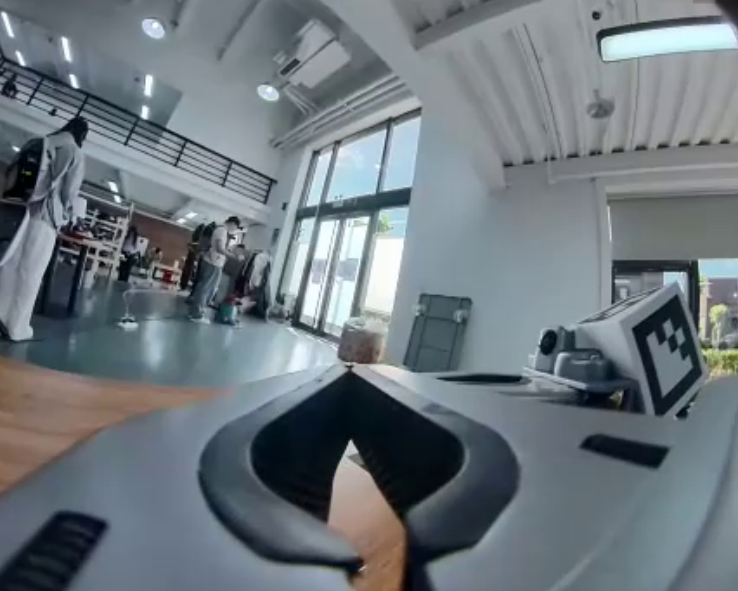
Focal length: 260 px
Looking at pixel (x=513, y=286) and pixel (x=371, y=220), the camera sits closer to pixel (x=513, y=286).
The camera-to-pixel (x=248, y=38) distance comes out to 3.5 m.
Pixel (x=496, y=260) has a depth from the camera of 2.6 m.
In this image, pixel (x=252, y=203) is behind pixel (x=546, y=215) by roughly 3.4 m.
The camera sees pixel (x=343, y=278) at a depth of 4.5 m.
